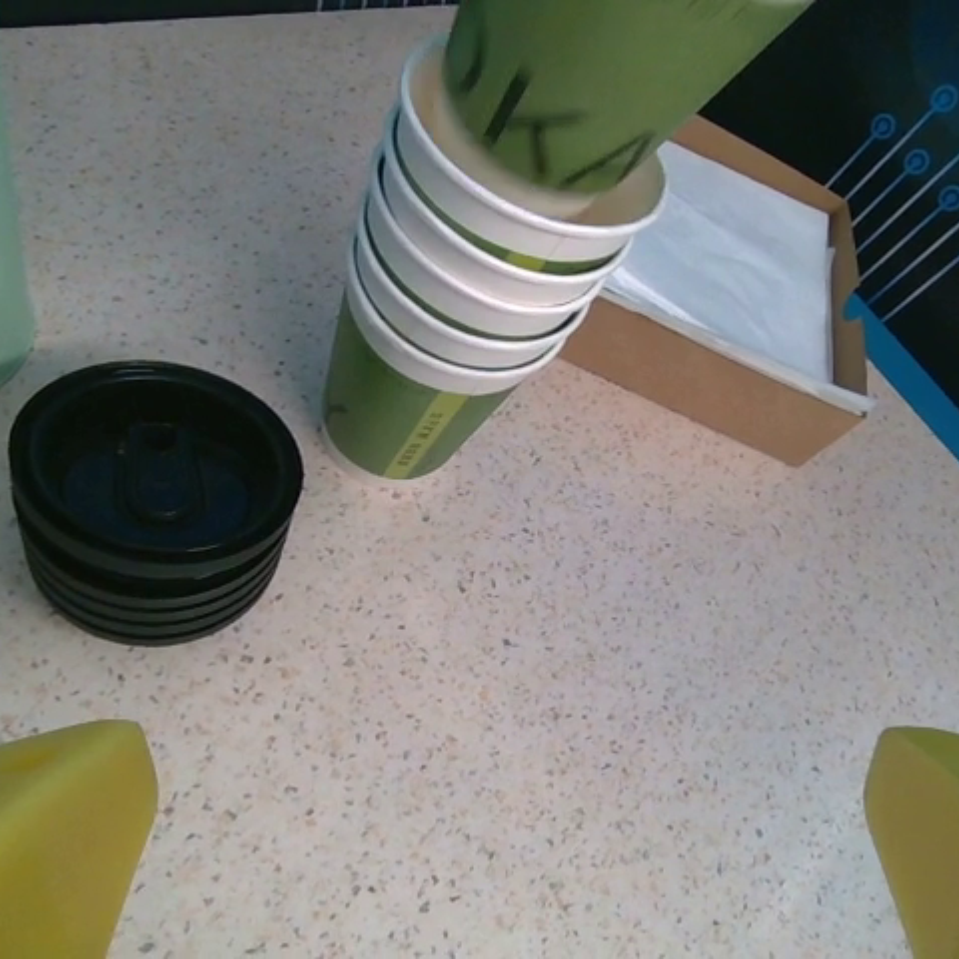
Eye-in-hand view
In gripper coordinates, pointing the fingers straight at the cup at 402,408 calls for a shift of 4.1 centimetres left and 3.8 centimetres down.
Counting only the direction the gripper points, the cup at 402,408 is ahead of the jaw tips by 20.7 centimetres.
